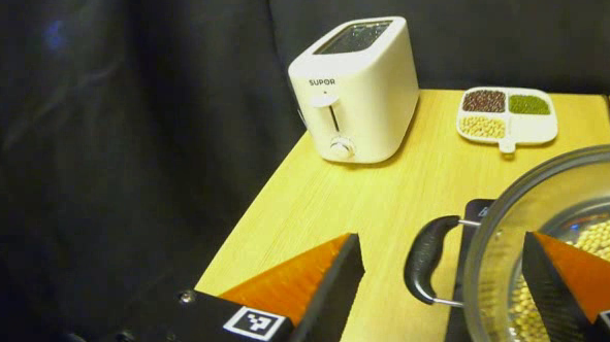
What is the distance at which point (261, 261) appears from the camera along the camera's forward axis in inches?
14.38

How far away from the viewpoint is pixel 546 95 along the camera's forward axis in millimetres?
420

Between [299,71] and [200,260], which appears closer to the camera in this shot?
[299,71]

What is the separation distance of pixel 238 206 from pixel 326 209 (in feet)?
1.071

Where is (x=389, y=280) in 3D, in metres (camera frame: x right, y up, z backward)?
(0.071, -0.123, -0.300)

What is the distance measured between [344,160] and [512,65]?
0.340 meters

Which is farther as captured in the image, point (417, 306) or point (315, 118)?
point (315, 118)

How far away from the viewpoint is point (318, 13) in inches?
21.28

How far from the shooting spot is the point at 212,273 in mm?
365

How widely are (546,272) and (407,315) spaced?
19.5 centimetres

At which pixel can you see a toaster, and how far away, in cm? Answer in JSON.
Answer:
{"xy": [355, 87], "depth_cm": 34.5}

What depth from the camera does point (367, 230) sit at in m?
0.358

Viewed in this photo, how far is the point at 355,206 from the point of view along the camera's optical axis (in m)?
0.391

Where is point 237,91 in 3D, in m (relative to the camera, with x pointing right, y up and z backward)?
(-0.129, 0.155, -0.587)

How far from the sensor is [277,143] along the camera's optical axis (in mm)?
684

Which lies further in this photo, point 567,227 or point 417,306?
point 417,306

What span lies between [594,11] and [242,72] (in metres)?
0.613

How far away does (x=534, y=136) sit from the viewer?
0.370 meters
